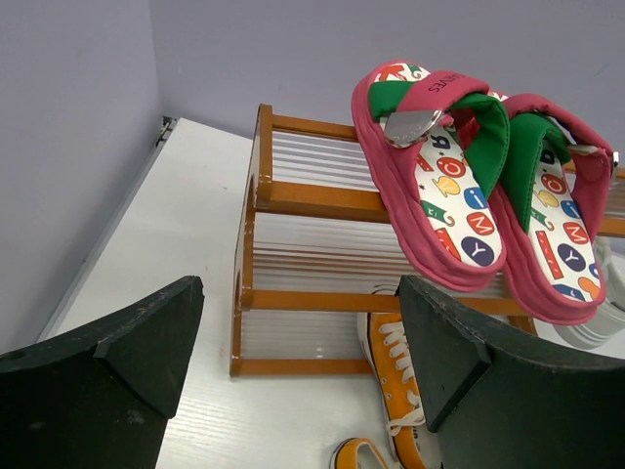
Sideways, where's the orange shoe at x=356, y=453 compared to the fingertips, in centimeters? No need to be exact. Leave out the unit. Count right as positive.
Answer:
5
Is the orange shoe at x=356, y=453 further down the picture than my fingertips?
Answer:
yes
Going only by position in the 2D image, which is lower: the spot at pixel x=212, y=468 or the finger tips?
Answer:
the spot at pixel x=212, y=468
